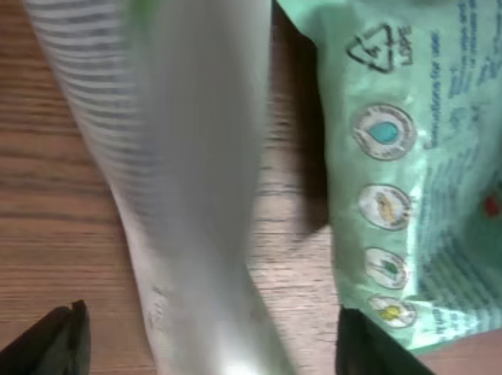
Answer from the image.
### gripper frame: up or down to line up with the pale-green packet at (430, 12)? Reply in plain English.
For pointing at the pale-green packet at (430, 12), the required vertical shift in gripper coordinates is up.

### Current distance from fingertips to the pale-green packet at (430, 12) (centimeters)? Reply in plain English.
The Euclidean distance from the gripper fingertips to the pale-green packet at (430, 12) is 8.2 centimeters.

